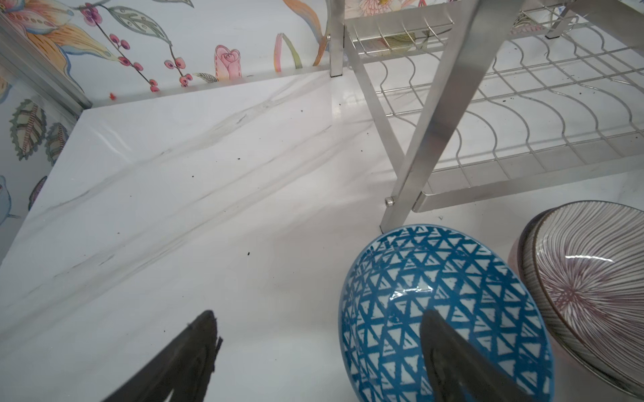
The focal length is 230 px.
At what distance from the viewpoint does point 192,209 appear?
0.271 m

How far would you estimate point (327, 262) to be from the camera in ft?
0.758

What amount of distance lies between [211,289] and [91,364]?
11.2 centimetres

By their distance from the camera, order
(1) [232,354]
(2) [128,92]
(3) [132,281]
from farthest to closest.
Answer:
(2) [128,92], (3) [132,281], (1) [232,354]

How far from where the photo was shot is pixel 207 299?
221 millimetres

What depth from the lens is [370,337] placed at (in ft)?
0.542

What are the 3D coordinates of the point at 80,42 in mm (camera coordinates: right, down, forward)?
(-366, -219, 345)

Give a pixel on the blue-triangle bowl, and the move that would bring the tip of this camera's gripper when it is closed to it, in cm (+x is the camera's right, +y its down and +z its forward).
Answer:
[418,278], offset (8.1, 1.2, 8.8)

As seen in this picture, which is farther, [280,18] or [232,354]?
[280,18]

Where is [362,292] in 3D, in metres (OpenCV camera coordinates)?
(0.033, 0.069, 0.171)

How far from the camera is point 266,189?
0.279 metres

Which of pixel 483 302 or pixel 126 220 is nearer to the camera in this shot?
pixel 483 302

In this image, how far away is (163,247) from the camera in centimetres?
25.0

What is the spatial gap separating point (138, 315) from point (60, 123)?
0.395 m

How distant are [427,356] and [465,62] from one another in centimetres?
11.5

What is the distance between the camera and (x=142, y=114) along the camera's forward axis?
0.361 meters

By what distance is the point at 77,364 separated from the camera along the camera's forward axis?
0.202 metres

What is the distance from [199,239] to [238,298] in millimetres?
80
